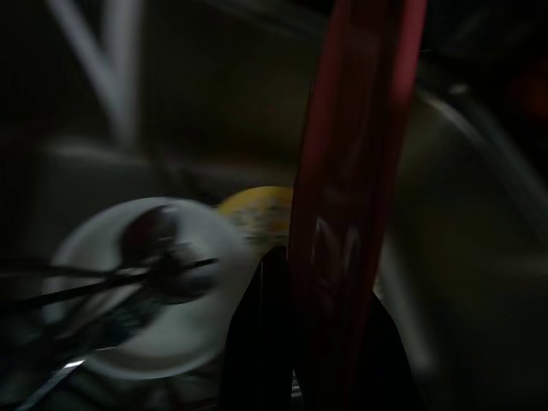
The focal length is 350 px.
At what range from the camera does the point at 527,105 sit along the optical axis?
385 mm

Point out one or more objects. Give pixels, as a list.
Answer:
- red plate [354, 171]

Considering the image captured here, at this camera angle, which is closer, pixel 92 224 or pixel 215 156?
pixel 92 224

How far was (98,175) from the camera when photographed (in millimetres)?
306

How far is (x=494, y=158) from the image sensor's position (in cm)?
34.3

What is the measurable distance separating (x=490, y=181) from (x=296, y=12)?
0.811ft

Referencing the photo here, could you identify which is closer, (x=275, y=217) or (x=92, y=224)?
(x=92, y=224)

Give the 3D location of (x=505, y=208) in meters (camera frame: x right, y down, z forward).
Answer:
(0.221, 0.012, 0.330)

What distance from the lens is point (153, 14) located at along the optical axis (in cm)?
24.9

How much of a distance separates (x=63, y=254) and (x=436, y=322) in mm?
356

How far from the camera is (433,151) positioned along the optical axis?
14.72 inches

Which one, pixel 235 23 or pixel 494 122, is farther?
pixel 494 122

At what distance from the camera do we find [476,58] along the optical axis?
38.6cm

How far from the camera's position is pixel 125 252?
10.39 inches

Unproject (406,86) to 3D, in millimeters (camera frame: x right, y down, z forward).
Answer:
(23, -19, 61)

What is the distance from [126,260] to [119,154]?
0.105 meters

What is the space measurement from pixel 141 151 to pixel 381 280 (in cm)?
28.9

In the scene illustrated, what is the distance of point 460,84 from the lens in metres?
0.378
